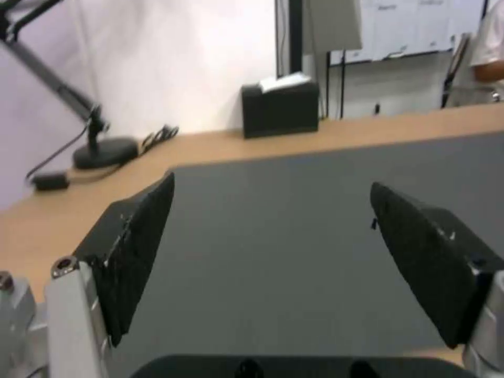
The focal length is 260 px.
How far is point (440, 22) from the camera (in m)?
2.80
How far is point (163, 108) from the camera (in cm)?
78.2
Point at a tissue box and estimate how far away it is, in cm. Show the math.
Location: (281, 107)
Edge pixels: (241, 108), (318, 99)
Span in the image = sqrt((318 - 241)^2 + (108 - 99)^2) = 78 px
Physical span: about 20.0 cm
Depth = focal length * physical span / span in the image = 260 * 20.0 / 78 = 66.7 cm
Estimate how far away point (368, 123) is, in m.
0.69
